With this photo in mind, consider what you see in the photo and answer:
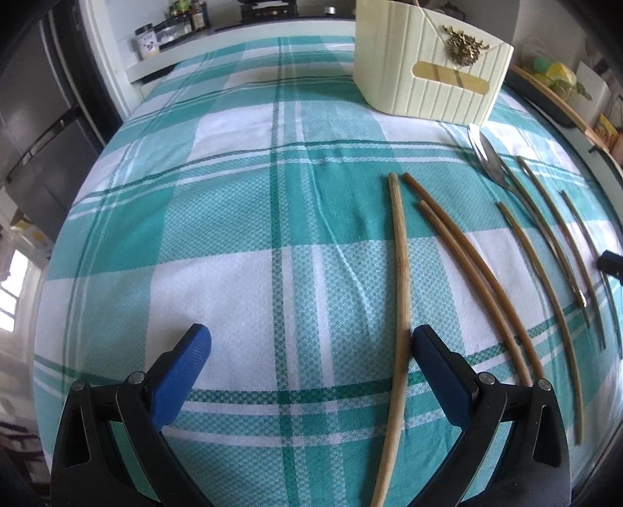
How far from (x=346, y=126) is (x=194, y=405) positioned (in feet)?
0.776

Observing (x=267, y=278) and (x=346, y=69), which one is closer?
(x=267, y=278)

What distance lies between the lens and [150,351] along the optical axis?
0.108m

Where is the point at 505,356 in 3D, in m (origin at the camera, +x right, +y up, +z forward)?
(0.115, -0.058, 0.098)

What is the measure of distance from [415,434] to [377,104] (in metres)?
0.274

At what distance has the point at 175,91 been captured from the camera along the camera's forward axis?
0.288 metres

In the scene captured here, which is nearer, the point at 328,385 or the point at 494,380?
the point at 494,380

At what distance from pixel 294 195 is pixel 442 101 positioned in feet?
0.641

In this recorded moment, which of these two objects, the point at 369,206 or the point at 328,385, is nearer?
the point at 328,385

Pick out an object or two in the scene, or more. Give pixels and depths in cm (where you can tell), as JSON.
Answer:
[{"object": "spoon", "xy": [488, 160], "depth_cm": 16.0}, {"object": "grey fridge", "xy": [35, 116]}, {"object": "holder", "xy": [428, 78], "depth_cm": 16.4}]

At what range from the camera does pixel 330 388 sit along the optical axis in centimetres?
10.0

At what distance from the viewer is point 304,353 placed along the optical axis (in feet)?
0.355

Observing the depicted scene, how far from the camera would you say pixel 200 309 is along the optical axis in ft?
0.392

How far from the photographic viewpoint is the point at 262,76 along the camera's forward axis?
0.895 ft

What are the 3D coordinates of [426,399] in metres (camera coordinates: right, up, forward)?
(0.058, -0.070, 0.094)

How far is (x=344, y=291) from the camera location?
4.84 inches

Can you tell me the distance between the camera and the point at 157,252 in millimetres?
138

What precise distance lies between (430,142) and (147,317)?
0.861ft
